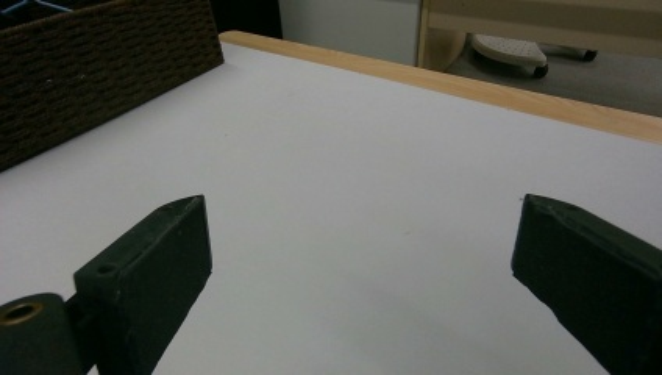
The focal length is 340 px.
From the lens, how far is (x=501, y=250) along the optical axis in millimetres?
244

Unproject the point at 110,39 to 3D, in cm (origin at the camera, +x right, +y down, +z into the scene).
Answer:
(-26.5, -17.7, 40.4)

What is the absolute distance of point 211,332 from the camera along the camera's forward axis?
0.217 meters

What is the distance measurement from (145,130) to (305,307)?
315 millimetres

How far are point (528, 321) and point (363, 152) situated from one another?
7.91 inches

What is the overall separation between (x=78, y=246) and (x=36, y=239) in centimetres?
4.5

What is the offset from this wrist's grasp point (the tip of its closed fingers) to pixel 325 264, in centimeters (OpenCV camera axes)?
(-1.2, 5.0, 13.5)

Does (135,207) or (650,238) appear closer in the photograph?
(650,238)

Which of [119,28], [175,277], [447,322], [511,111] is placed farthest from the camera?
[119,28]

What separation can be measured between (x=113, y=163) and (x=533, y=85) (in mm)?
1740

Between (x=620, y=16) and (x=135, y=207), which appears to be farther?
(x=620, y=16)

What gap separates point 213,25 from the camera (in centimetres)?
50.4

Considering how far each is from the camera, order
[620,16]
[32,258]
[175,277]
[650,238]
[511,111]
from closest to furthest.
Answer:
[175,277] → [650,238] → [32,258] → [511,111] → [620,16]

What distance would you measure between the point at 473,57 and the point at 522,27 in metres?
0.667

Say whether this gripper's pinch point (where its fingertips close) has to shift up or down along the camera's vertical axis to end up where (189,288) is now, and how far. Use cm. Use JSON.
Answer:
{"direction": "down", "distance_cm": 1.8}

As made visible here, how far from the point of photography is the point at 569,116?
1.248ft

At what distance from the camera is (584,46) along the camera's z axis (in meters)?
1.119

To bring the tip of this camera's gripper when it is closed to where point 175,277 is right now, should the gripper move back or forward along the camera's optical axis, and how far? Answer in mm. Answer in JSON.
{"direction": "back", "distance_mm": 37}

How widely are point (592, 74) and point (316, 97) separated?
1.757 metres

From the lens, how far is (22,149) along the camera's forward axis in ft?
1.228

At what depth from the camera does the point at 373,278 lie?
23.6 cm

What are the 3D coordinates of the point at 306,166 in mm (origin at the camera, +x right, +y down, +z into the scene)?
(-23, -20, 334)

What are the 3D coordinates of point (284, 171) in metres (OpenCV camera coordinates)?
(-0.044, -0.016, 0.331)

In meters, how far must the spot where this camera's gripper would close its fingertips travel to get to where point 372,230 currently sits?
0.160

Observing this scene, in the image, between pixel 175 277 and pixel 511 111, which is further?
pixel 511 111

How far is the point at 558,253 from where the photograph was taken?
82 millimetres

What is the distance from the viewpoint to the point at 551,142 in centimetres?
32.9
